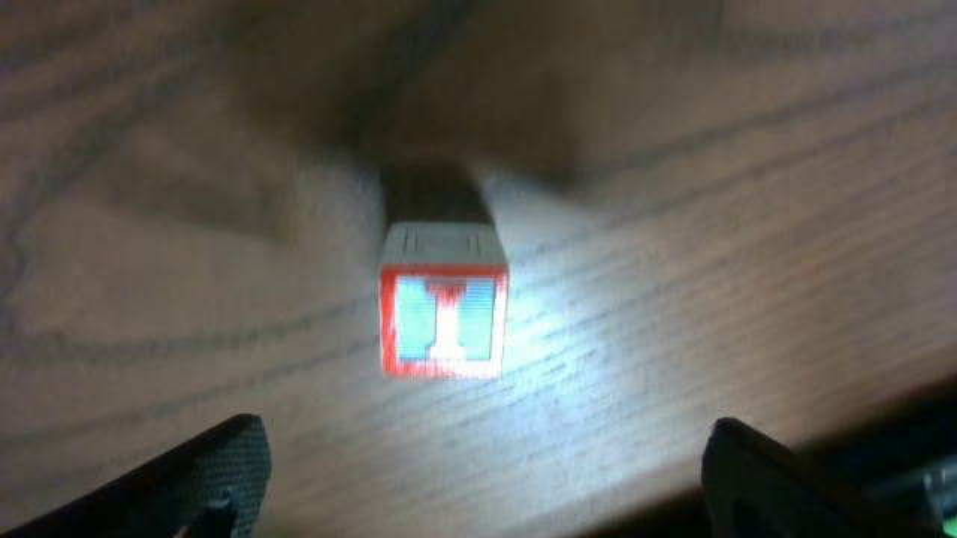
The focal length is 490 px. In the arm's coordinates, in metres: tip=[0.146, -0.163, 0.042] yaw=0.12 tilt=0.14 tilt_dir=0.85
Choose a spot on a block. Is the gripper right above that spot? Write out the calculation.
Block: at (443, 275)
Going straight down, the gripper lands at: (467, 374)
Offset right in the image ≈ -0.006 m
Offset up in the image ≈ 0.026 m
Image right, in the arm's axes = (cos(yaw), sin(yaw)) = (cos(0.12), sin(0.12)) = (0.993, 0.120)
Image up, in the arm's axes = (-sin(yaw), cos(yaw)) = (-0.120, 0.993)
Move = offset right × image right + offset up × image up = -0.006 × (0.993, 0.120) + 0.026 × (-0.120, 0.993) = (-0.009, 0.025) m
Goal = tip + move = (0.146, -0.163) + (-0.009, 0.025) = (0.137, -0.138) m
Length of the move = √((-0.009)² + 0.025²) = 0.027 m
Lined up (within 0.02 m)? 0.027 ≥ 0.02, so no
